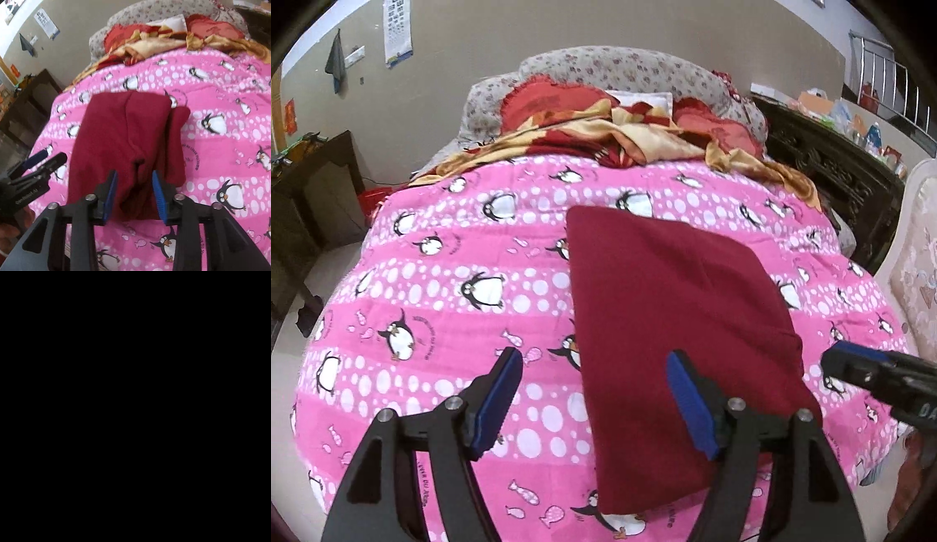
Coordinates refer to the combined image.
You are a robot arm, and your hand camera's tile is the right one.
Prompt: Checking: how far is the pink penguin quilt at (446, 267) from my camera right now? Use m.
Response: Depth: 0.271 metres.

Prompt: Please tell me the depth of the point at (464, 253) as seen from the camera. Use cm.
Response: That's 28.9 centimetres.

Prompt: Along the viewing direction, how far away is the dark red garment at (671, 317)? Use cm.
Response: 18.7 centimetres.

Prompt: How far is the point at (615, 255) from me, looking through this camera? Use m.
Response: I'd estimate 0.223 metres.

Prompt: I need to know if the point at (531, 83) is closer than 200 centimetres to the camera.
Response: yes

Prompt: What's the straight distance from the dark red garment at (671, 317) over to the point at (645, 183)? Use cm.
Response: Around 24.2 centimetres.

